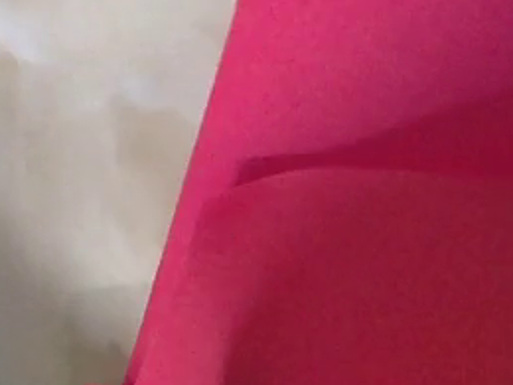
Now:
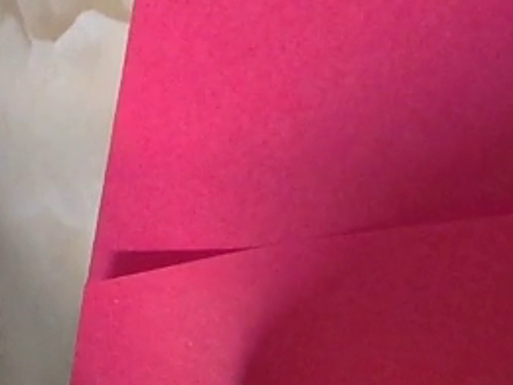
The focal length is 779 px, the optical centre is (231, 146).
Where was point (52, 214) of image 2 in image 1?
[127, 98]
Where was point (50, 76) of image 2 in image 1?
out of view
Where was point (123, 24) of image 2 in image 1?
out of view
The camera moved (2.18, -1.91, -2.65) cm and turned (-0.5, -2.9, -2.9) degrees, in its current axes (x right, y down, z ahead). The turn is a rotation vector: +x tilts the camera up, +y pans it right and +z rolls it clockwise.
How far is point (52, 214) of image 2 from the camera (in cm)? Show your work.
In image 1: (127, 98)
Lens distortion: small
Corrected for the turn = (127, 98) rotated by (0.5, 2.9, 2.9) degrees = (170, 87)
Parallax in y = 87 − 214 = -127 px
Pixels from centre = 87 − 146 = -59 px
Depth = (focal length × move down − pixels from centre × move ahead) ÷ parallax = (779 × (-1.91) − (-59) × (-2.65)) ÷ (-127) = (-1487.89 − 156.35) ÷ (-127) = -1644.24 ÷ (-127) = 12.9 cm
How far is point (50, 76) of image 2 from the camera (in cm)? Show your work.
In image 1: out of view, so can't triangulate
Depth ≈ 12.3 cm
